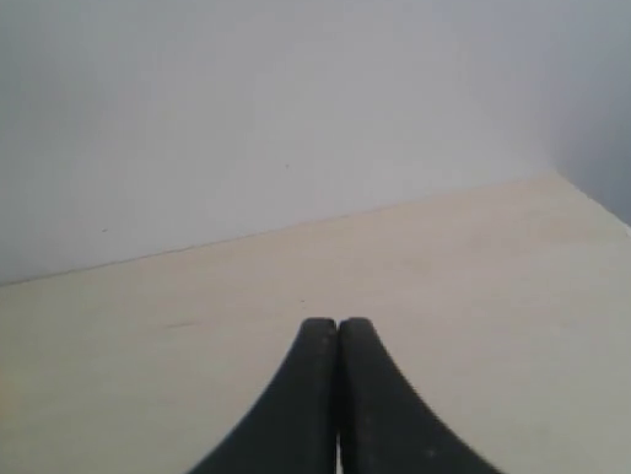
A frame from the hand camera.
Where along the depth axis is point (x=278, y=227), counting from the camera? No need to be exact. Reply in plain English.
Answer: 28 inches from the camera.
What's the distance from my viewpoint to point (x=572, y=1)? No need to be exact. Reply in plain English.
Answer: The depth is 24 inches.
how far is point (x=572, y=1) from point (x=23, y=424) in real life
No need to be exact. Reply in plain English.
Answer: Straight line: 25 inches.
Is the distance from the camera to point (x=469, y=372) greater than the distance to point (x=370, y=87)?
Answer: no
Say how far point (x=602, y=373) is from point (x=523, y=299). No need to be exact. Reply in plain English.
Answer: Straight line: 4 inches.
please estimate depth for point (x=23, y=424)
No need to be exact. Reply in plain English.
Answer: That's 20 inches.
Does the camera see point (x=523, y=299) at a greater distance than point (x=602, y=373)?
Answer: yes
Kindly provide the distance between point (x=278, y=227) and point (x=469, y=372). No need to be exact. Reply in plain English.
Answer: Straight line: 12 inches.
